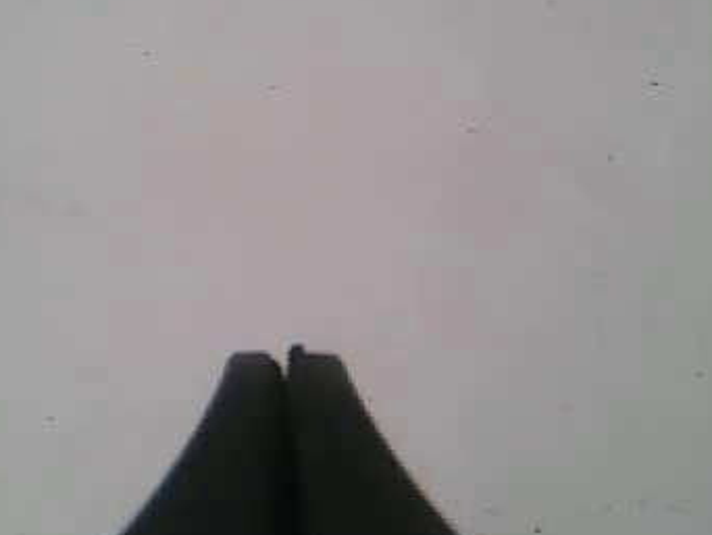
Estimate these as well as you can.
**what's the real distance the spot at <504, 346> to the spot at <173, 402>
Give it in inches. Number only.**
4

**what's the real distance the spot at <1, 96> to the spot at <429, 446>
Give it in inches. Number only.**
8

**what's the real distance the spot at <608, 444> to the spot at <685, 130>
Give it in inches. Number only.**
5

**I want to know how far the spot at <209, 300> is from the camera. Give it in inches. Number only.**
12

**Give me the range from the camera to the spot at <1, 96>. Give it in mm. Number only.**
364

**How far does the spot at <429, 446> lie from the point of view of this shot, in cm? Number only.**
27

